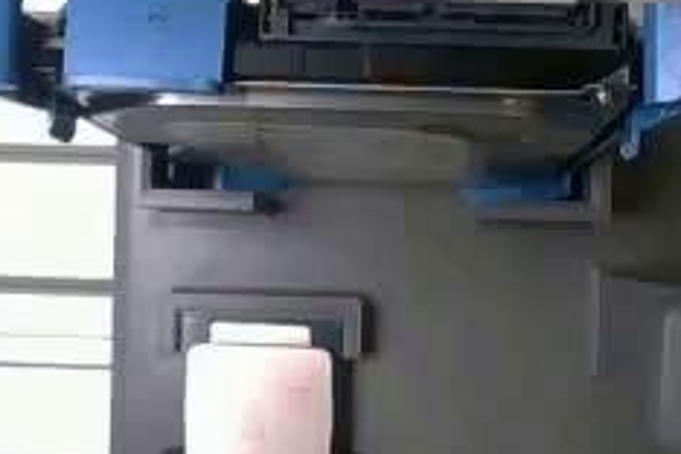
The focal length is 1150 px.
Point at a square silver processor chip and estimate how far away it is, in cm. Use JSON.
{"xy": [260, 400], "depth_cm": 32.5}
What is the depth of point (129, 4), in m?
0.18
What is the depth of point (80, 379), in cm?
34.9
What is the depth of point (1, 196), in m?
0.35
